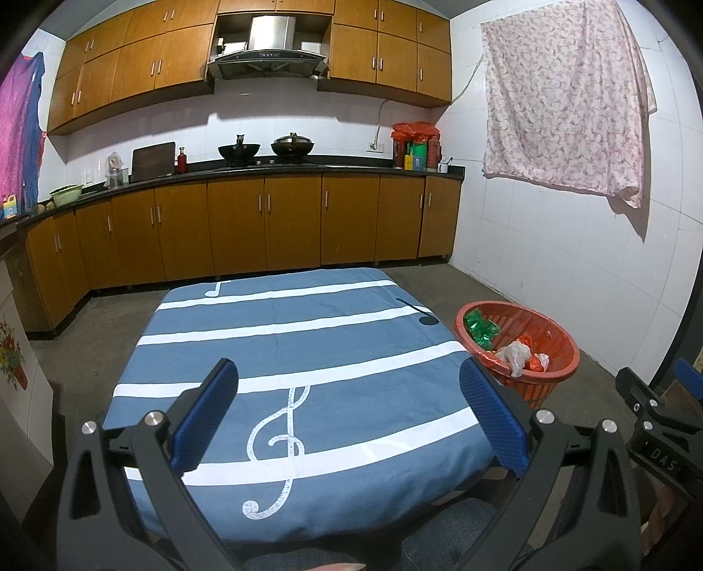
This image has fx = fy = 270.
point (336, 255) depth (from camera) (cm) = 192
point (527, 265) depth (from camera) (cm) = 148
point (283, 193) depth (from camera) (cm) = 162
point (192, 264) depth (from camera) (cm) = 159
point (402, 58) depth (from camera) (cm) = 156
point (170, 370) depth (from camera) (cm) = 32
